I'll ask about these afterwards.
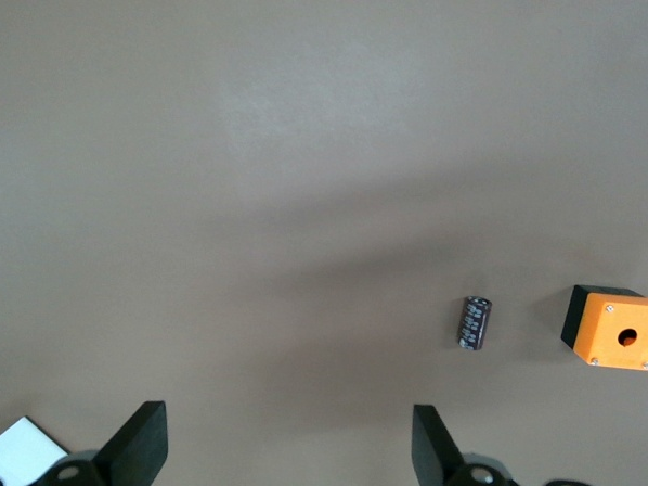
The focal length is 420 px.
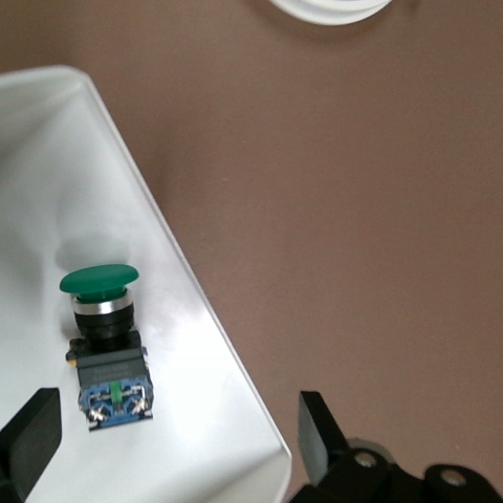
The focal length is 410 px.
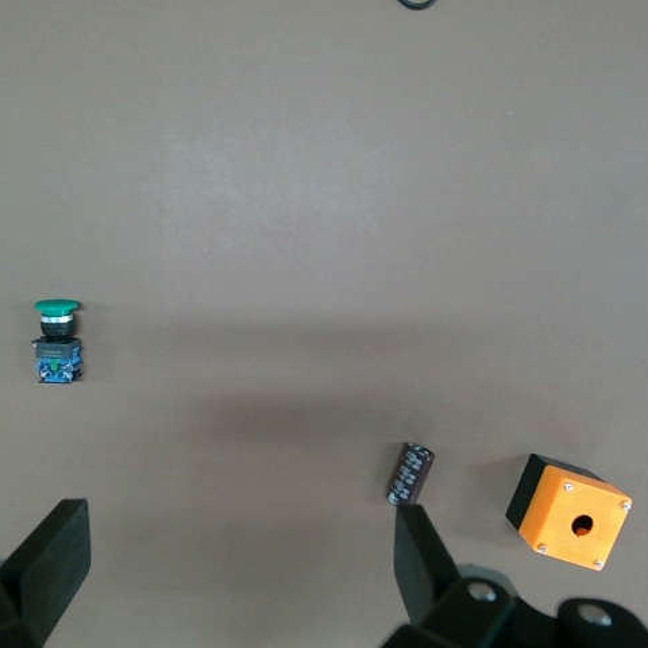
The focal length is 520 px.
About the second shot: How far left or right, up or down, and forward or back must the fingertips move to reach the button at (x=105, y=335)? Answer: 5 cm to the left / 1 cm up / 6 cm forward
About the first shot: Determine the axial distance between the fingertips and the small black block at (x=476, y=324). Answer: About 34 cm
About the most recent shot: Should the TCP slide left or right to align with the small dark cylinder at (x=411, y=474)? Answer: Right
